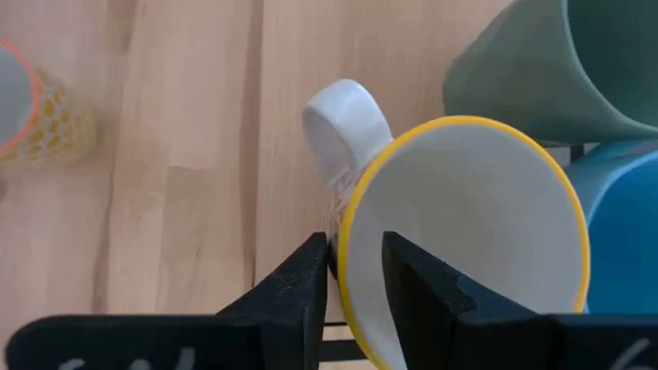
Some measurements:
Query: Which direction, right or left from the camera's perspective, does the white handle seen at (345,126) travel if someone pushes it directly toward the green mug seen at (553,73)?
Result: right
Query: Suppose a coordinate system puts the white handle seen at (345,126) at a higher x than the green mug seen at (553,73). Toward which image side, left or right, does x increase?
Result: left
